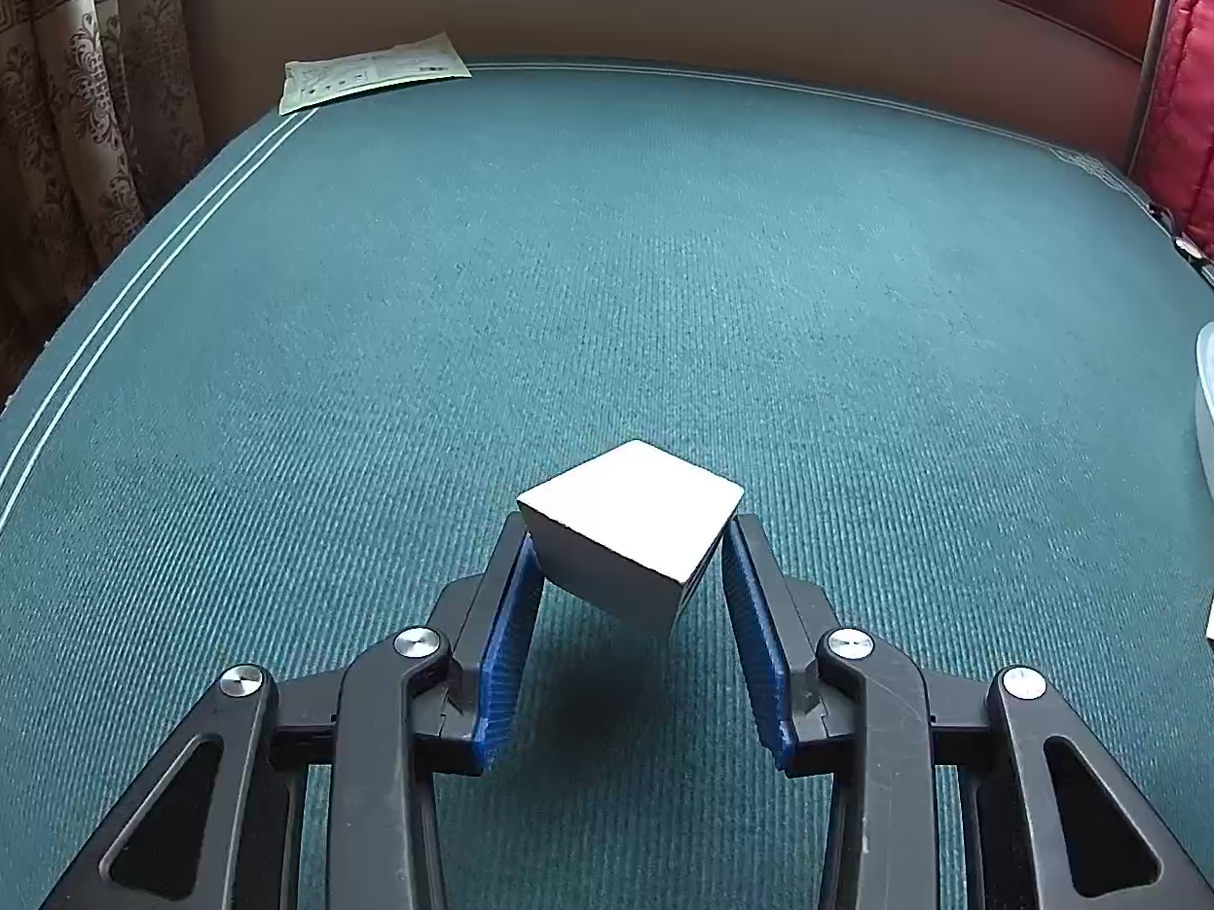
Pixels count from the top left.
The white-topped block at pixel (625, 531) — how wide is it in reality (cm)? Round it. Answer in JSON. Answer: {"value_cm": 3}
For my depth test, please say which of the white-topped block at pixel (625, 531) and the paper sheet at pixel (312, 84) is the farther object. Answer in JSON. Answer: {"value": "paper sheet"}
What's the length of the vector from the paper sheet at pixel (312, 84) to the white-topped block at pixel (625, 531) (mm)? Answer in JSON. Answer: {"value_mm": 451}
